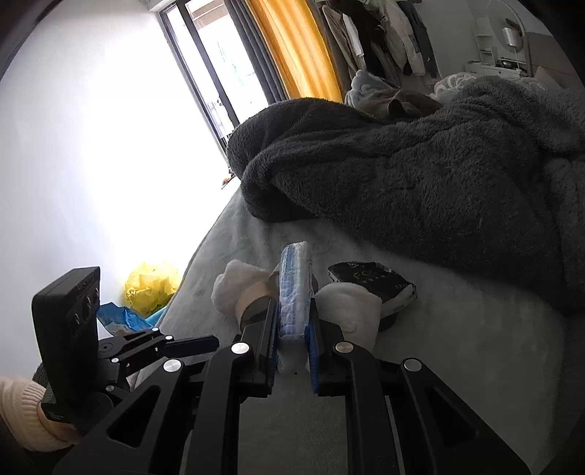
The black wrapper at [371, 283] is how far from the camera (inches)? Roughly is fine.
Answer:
7
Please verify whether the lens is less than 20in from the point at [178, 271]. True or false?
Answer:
False.
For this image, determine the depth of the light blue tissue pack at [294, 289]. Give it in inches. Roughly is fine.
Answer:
5
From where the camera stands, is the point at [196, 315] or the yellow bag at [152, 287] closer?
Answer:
point at [196, 315]
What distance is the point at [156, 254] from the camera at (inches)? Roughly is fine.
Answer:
49
